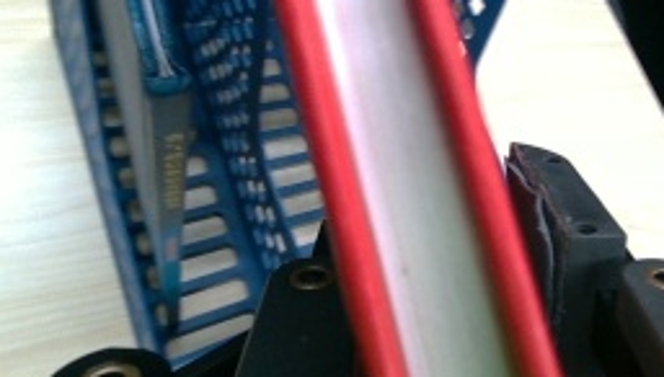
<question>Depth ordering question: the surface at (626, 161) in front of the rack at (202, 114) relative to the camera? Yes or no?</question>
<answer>No.</answer>
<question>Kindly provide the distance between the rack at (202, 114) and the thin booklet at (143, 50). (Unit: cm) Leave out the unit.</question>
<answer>32.9</answer>
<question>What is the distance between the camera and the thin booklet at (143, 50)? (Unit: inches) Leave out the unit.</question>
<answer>4.4</answer>
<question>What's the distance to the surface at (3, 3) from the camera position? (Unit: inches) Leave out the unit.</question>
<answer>16.7</answer>
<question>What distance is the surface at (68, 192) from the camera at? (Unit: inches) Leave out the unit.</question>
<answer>15.3</answer>
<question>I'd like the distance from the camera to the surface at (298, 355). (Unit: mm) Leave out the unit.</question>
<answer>65</answer>
